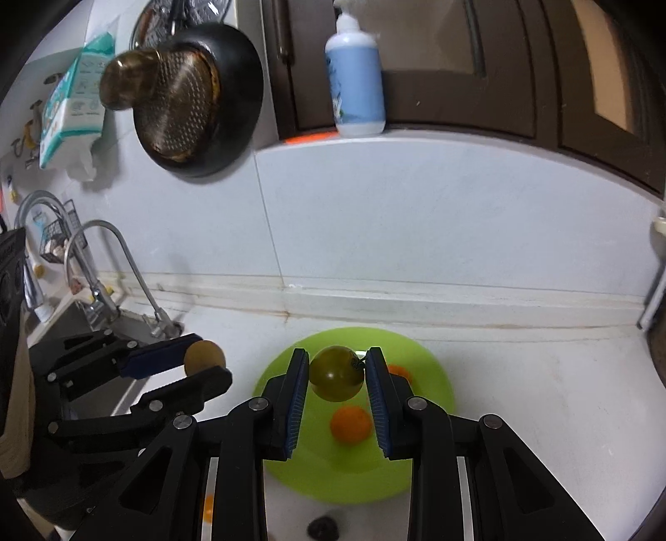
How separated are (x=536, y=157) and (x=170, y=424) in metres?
0.360

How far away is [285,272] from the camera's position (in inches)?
14.69

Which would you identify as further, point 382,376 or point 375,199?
point 375,199

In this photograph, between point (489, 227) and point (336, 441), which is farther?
point (489, 227)

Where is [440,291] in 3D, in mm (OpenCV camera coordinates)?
(140, 8, 328)

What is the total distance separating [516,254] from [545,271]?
62 millimetres

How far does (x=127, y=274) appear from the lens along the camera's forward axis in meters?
0.491

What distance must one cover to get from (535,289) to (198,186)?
51.0 cm

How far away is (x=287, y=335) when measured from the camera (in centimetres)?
36.6

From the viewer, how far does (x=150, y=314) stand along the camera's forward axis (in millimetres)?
447

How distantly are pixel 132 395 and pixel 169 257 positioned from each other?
265 millimetres

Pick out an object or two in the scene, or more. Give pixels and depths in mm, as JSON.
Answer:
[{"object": "dark green round fruit", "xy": [336, 374], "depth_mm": 113}, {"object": "plate", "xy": [316, 457], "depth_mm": 210}, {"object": "pan", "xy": [196, 103], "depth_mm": 199}]

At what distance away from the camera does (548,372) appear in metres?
0.241

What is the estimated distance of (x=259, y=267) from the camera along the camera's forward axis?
0.379 meters

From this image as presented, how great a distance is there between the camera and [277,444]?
64 mm

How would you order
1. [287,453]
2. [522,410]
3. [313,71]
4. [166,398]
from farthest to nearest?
1. [313,71]
2. [522,410]
3. [166,398]
4. [287,453]

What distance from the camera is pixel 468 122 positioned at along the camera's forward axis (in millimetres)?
247

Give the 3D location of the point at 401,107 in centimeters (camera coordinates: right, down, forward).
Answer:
(8.3, -22.6, 26.1)
